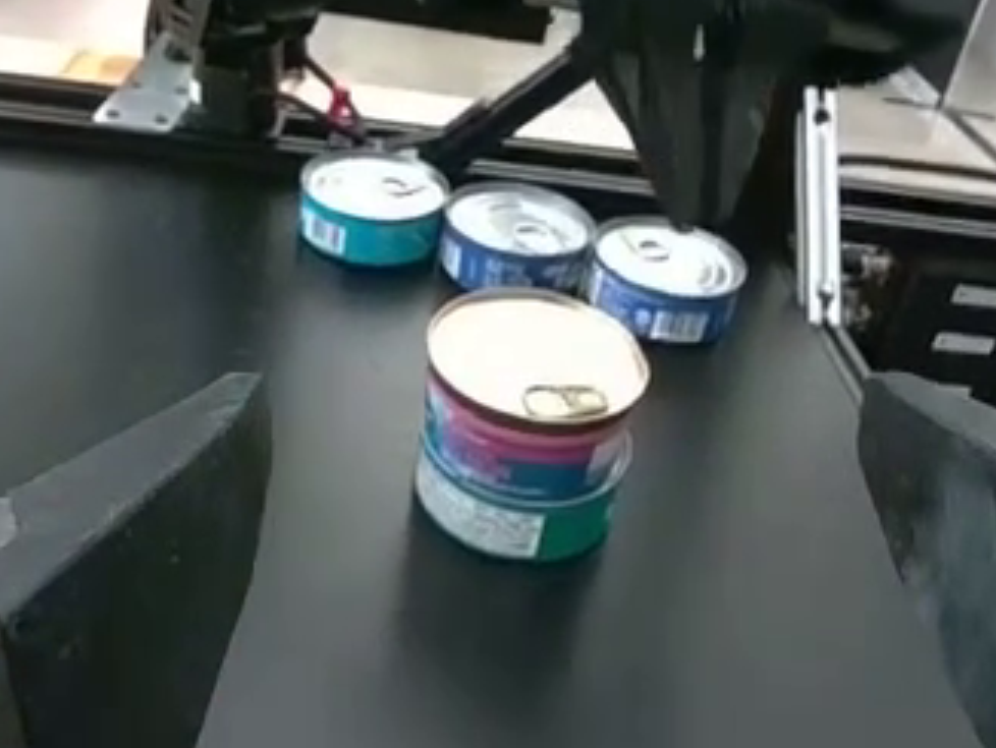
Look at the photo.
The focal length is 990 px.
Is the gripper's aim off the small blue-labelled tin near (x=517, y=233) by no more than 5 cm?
no

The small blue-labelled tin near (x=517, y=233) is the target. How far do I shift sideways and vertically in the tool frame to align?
right 0.8 cm and down 12.9 cm

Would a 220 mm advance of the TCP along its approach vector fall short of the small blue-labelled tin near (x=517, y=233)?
yes

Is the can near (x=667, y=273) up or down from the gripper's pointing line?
down

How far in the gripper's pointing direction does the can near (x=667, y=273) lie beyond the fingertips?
40.1 cm

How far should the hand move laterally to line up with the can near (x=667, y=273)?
right 8.8 cm

